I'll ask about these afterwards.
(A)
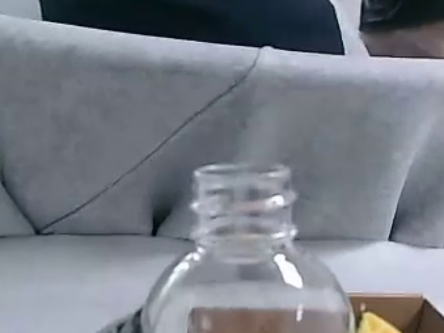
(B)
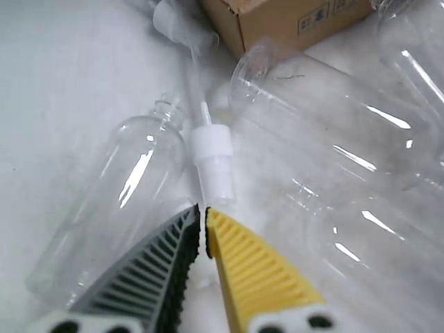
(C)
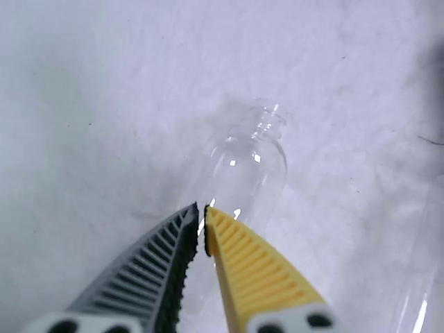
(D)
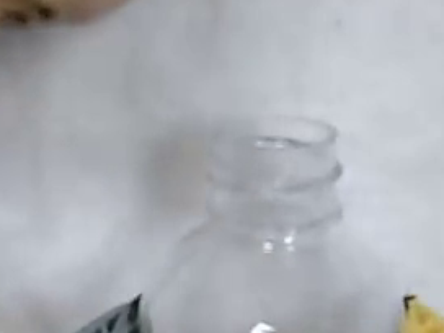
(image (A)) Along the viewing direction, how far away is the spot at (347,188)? Around 47.8 cm.
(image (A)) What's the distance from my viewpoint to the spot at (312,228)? Around 51.2 cm.
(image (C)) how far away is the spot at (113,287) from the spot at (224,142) Around 10.4 cm.
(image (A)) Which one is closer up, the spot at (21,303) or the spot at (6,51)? The spot at (6,51).
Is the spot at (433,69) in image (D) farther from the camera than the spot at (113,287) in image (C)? Yes.
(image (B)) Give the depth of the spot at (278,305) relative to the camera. Around 8.4 cm.
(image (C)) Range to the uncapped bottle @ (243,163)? Around 17.2 cm.
